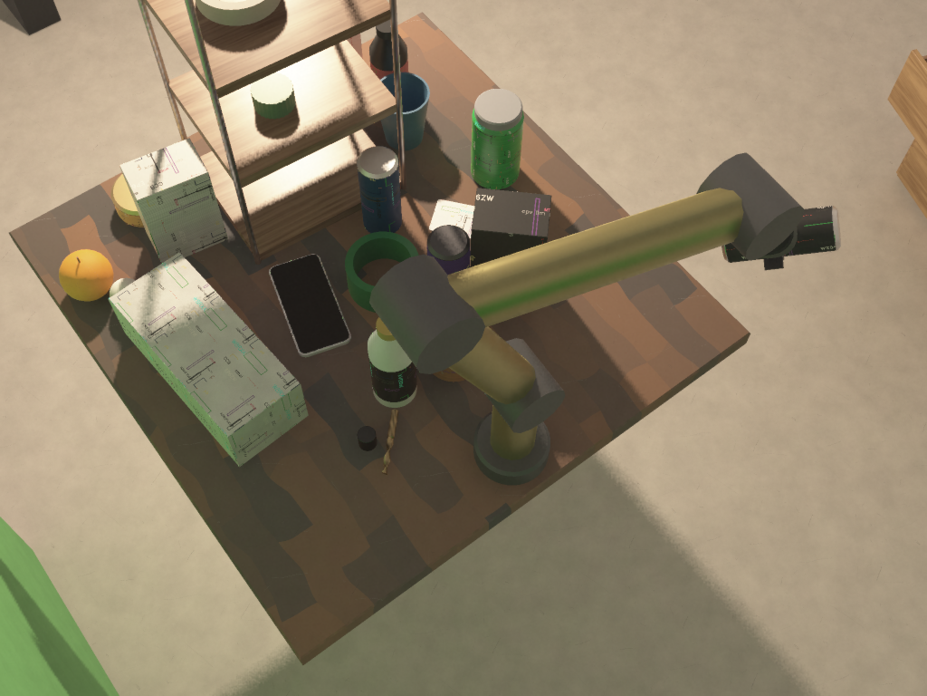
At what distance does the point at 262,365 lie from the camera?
52.06 inches

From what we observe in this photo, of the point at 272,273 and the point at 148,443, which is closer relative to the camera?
the point at 272,273

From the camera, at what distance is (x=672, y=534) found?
221.6 centimetres

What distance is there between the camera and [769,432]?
2.328 meters

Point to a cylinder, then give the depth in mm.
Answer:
(367, 438), 1344 mm

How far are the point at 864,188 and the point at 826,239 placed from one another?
147.6 cm

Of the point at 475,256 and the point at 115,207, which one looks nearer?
the point at 475,256

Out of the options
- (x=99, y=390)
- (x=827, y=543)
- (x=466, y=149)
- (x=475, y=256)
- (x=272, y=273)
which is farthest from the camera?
(x=99, y=390)

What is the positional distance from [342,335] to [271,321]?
3.90 inches

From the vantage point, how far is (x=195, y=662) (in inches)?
81.95

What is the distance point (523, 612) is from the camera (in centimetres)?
213.5

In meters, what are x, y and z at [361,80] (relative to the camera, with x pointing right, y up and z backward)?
(-0.131, 0.343, -1.431)

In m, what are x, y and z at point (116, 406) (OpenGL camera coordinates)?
(-0.730, -0.123, -2.342)

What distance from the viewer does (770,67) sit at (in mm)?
2836

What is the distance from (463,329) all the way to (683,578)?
1.387m

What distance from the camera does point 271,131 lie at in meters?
1.387

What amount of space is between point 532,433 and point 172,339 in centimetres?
44.7

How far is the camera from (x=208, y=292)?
137.2 cm
